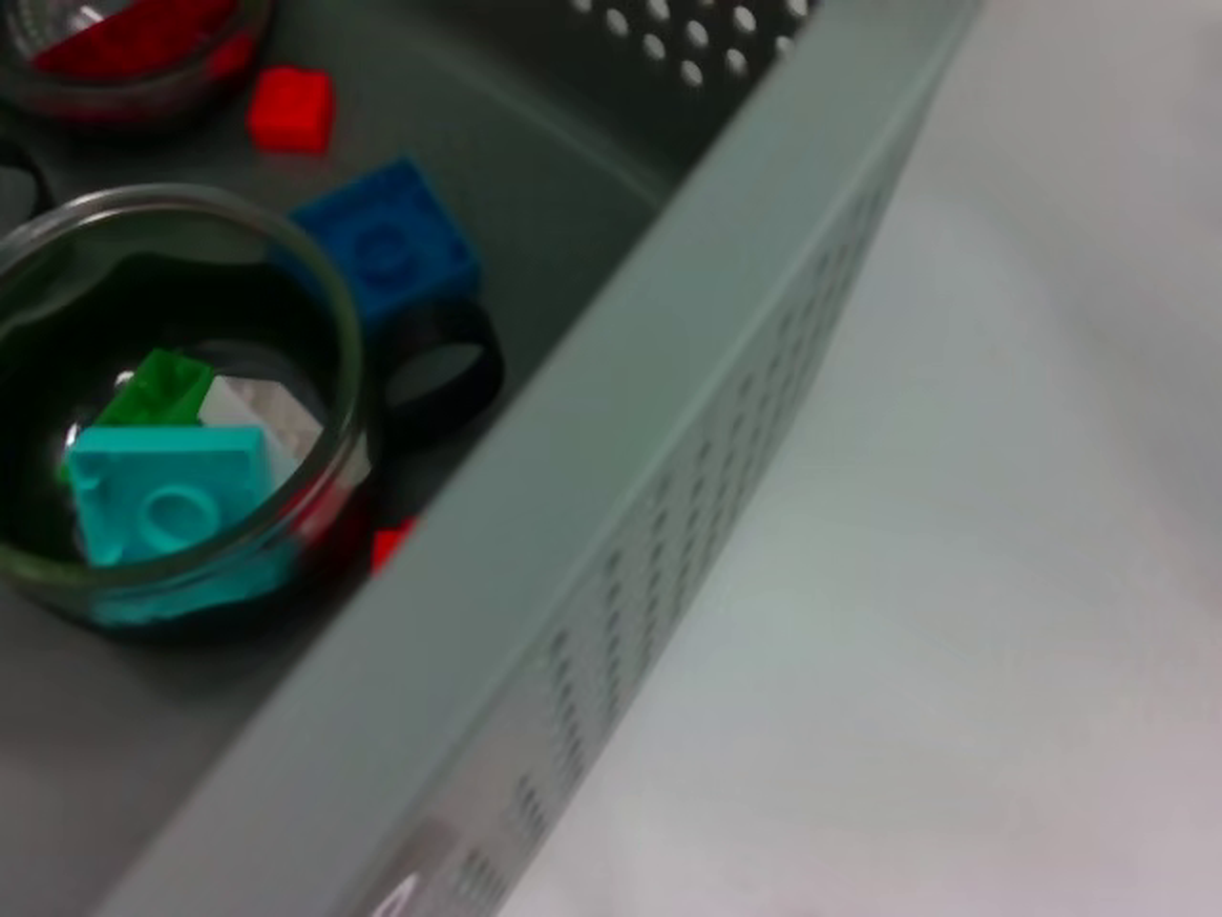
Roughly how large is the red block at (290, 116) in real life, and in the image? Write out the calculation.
Actual size ≈ 1.9 cm
Endpoints: (287, 151), (295, 70)
Size in pixels = sqrt((295 - 287)^2 + (151 - 70)^2) = 81 px
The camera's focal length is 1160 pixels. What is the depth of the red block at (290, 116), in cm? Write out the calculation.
Distance = focal length * actual size / size in pixels = 1160 * 1.9 / 81 = 27.2 cm
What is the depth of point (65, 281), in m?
0.212
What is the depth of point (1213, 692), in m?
0.227
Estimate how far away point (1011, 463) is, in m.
0.247
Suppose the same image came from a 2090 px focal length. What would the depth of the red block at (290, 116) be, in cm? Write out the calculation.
Distance = focal length * actual size / size in pixels = 2090 * 1.9 / 81 = 49.0 cm
